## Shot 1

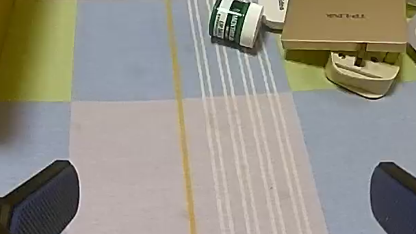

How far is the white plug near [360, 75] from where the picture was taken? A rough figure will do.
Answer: 0.34 m
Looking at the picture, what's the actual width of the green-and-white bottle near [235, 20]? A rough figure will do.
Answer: 0.04 m
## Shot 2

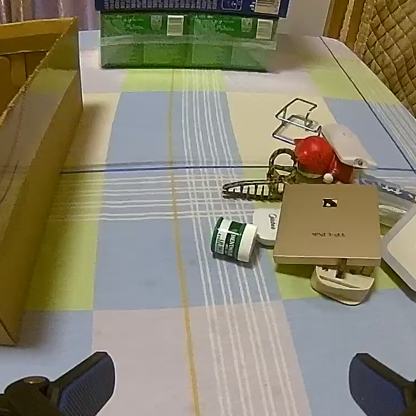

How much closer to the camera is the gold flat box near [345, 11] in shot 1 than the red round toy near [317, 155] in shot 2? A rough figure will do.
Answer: 0.05 m
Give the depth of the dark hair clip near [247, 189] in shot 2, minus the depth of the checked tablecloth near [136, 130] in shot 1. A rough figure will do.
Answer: 0.10 m
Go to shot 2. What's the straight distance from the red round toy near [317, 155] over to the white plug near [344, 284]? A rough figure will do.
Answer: 0.16 m
